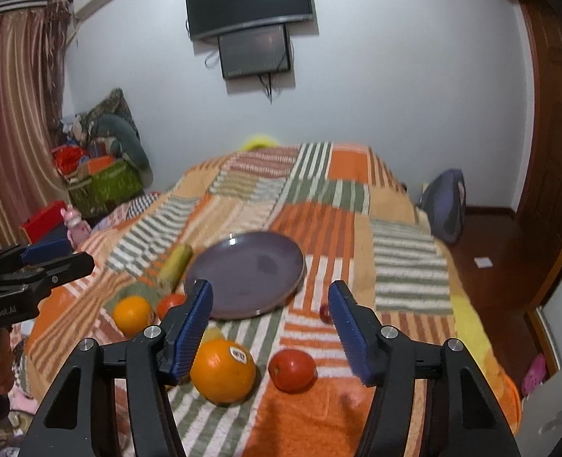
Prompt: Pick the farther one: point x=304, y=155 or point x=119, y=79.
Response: point x=119, y=79

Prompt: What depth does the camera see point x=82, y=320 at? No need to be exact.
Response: 0.28 m

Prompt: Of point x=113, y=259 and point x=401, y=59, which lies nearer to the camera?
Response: point x=113, y=259

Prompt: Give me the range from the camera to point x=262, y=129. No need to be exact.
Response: 1.37 m

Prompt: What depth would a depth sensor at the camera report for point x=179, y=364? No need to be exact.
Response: 0.07 m

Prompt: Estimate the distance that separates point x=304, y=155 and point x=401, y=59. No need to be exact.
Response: 1.02 m

